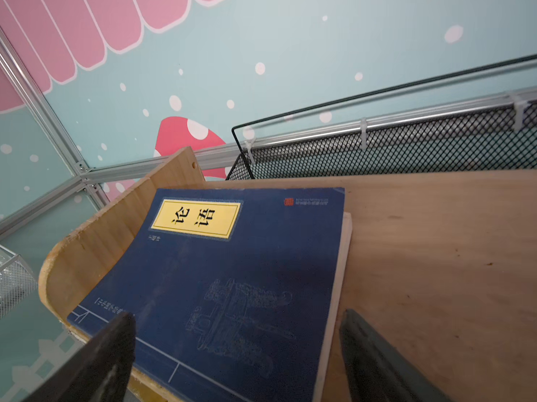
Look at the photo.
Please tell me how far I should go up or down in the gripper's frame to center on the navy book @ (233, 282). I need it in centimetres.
down: 2.9 cm

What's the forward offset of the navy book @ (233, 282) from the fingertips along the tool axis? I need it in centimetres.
5.0 cm

